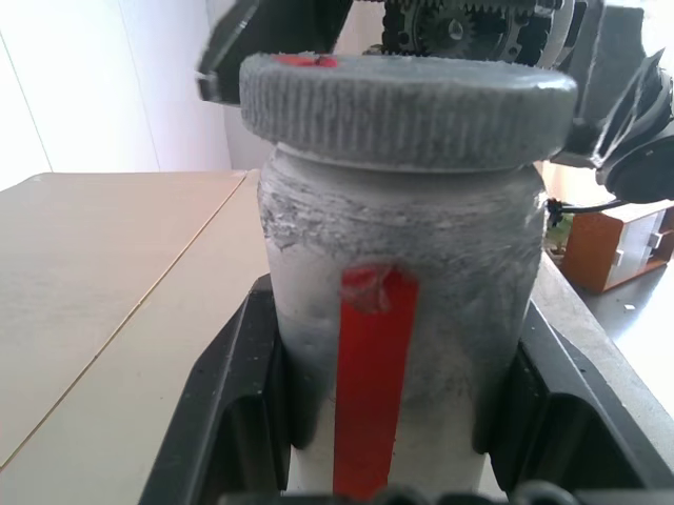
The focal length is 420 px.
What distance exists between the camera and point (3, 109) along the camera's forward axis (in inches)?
29.12

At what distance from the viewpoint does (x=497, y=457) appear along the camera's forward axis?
70 millimetres

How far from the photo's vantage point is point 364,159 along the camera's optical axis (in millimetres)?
51

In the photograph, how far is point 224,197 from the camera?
0.63 m

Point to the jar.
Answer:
[395,316]

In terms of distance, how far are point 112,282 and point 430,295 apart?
17.12 inches

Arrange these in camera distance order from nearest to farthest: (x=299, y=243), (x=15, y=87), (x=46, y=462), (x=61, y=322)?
(x=299, y=243), (x=46, y=462), (x=61, y=322), (x=15, y=87)

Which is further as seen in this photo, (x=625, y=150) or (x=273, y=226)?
(x=625, y=150)

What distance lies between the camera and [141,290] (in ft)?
1.31

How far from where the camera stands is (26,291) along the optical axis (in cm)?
40.8

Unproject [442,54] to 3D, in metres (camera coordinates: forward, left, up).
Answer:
(0.114, -0.029, 0.055)

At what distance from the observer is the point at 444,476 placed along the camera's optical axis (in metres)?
0.07

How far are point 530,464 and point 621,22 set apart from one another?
0.242ft

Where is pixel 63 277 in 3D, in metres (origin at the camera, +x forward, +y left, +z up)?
(0.430, 0.286, -0.026)

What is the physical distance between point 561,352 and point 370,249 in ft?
0.12

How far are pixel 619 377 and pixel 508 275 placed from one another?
10.92 inches

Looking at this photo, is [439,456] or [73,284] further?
[73,284]

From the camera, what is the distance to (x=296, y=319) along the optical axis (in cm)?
6.2
